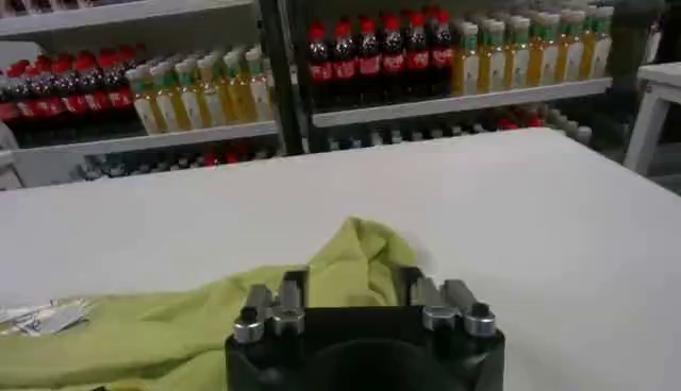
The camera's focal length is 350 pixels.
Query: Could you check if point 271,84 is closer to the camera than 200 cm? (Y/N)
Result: Y
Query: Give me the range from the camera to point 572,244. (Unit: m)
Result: 0.333
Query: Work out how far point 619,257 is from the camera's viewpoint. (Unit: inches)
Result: 12.2
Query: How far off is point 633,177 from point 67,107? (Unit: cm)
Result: 138.3
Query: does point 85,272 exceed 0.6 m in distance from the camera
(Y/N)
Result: N
